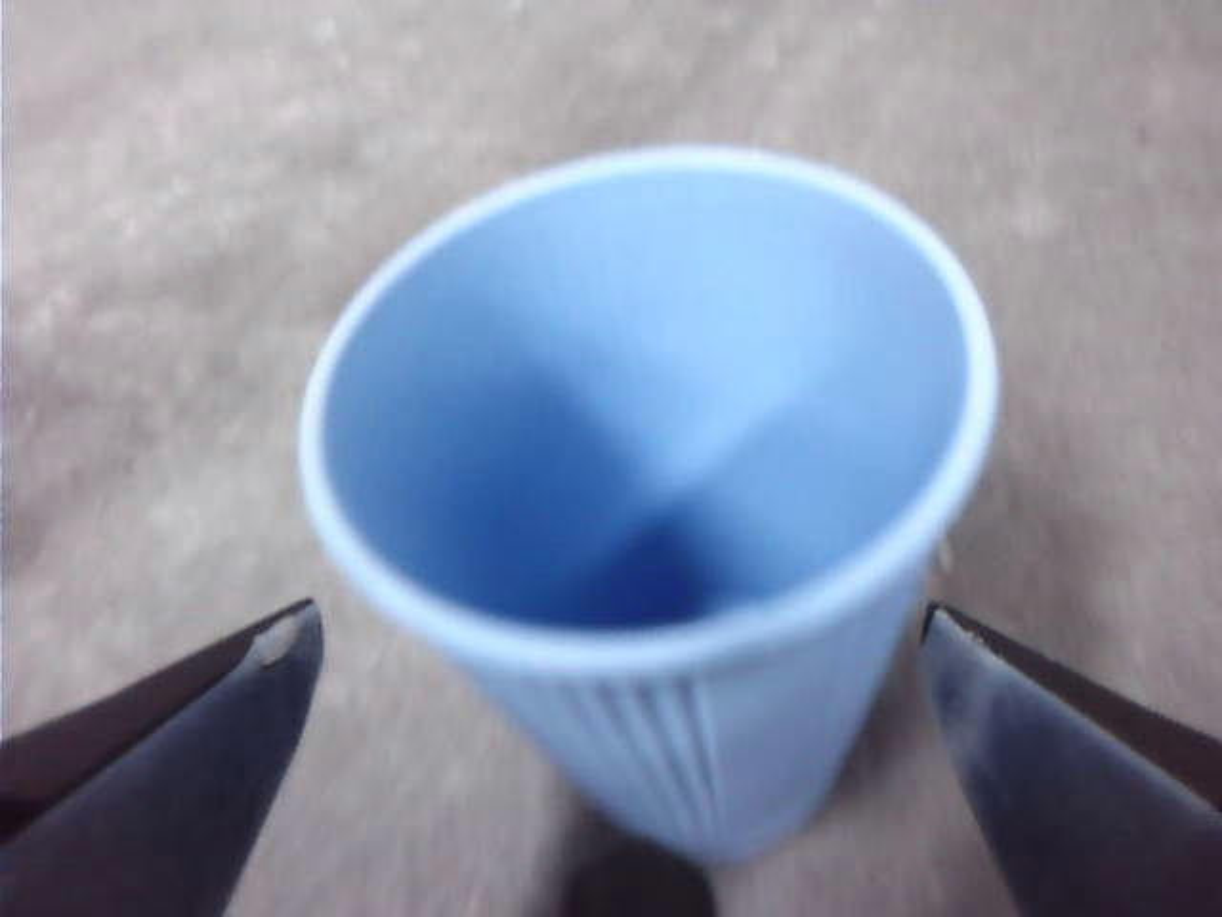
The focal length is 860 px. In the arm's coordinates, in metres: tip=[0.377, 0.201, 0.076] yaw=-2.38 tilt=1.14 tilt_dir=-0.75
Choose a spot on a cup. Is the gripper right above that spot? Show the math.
Cup: at (652, 478)
Going straight down, the gripper lands at: (658, 782)
Offset right in the image ≈ 0.004 m
Offset up in the image ≈ 0.035 m
Image right, in the arm's axes = (cos(yaw), sin(yaw)) = (cos(-2.38), sin(-2.38)) = (-0.724, -0.690)
Image up, in the arm's axes = (-sin(yaw), cos(yaw)) = (0.690, -0.724)
Move = offset right × image right + offset up × image up = 0.004 × (-0.724, -0.690) + 0.035 × (0.690, -0.724) = (0.021, -0.028) m
New position = tip + move = (0.377, 0.201) + (0.021, -0.028) = (0.398, 0.173) m
Length of the move = √(0.021² + (-0.028)²) = 0.035 m
Lined up (within 0.02 m)? 0.035 ≥ 0.02, so no
